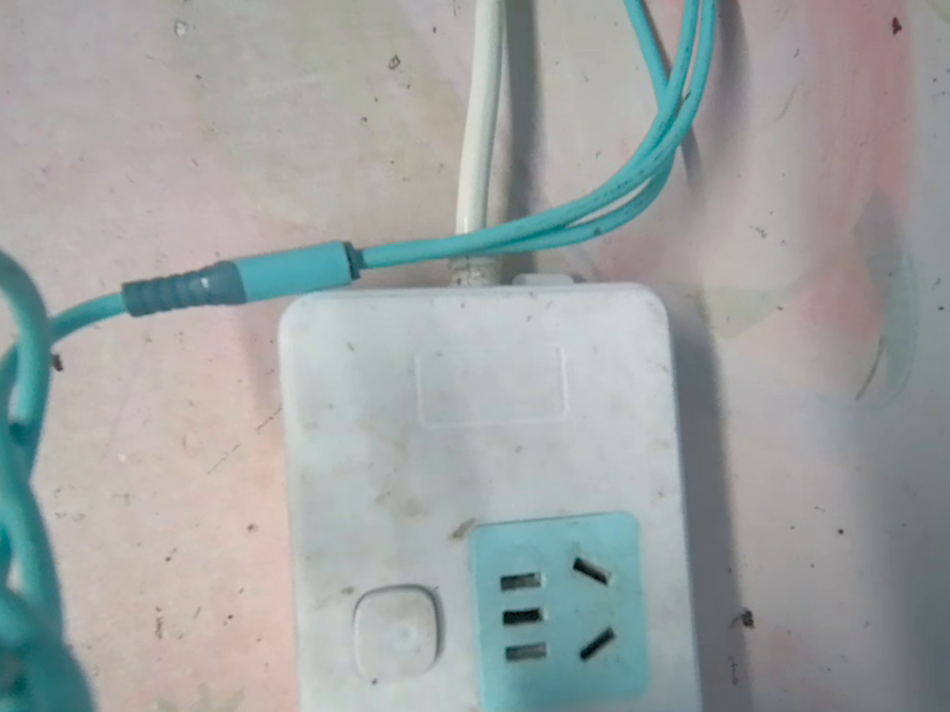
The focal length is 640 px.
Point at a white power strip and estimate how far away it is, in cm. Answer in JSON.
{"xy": [473, 409], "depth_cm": 12.1}
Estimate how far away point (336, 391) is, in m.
0.119
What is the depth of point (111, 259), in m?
0.142
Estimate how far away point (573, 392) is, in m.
0.124
